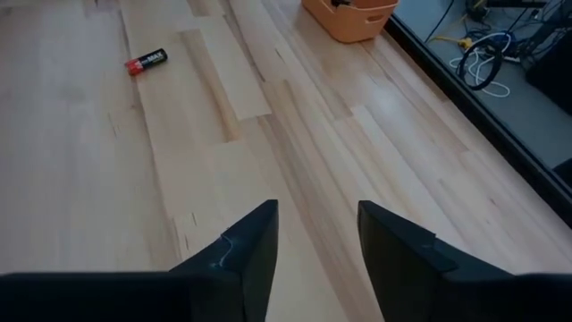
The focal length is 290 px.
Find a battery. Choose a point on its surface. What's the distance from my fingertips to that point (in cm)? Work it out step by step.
Where the fingertips would meet: pixel (317, 212), depth ~ 10.9 cm
Battery: pixel (155, 57), depth ~ 34.3 cm
Forward = object depth - fingertip depth = 34.3 - 10.9 = 23.4 cm
Right of the fingertips ~ -16.9 cm
Down from the fingertips ~ -14.3 cm
Straight-line distance = sqrt(forward**2 + right**2 + down**2) = sqrt(23.4**2 + (-16.9)**2 + (-14.3)**2) = 32.2 cm
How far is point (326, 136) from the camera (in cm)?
33.1
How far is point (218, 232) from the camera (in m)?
0.253
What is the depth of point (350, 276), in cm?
24.9
